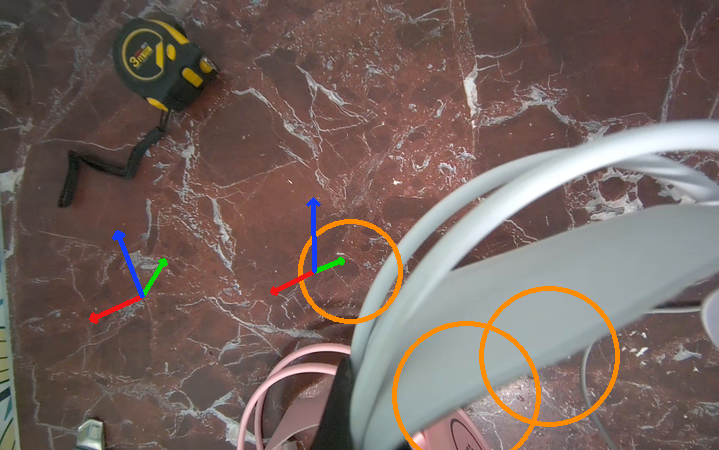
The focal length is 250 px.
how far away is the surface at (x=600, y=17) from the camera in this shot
9.1 inches
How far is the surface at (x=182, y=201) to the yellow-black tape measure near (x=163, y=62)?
4.3 inches
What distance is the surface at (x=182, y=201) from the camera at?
9.6 inches
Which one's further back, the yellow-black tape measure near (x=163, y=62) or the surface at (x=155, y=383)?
the surface at (x=155, y=383)
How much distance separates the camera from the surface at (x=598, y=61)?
9.1 inches
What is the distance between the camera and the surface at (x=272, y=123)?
9.4 inches
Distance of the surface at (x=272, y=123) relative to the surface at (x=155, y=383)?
10.4 inches
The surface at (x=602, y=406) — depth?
9.3 inches
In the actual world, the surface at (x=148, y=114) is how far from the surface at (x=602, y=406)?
19.9 inches
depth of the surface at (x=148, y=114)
9.6 inches
